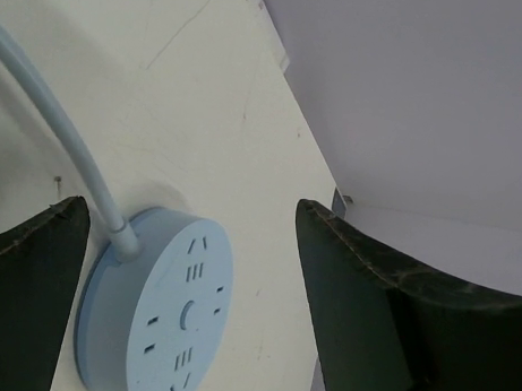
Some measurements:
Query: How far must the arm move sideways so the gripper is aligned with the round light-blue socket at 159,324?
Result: 1.6 cm left.
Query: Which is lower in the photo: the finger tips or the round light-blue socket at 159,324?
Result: The round light-blue socket at 159,324.
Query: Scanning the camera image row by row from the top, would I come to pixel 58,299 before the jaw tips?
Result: No.
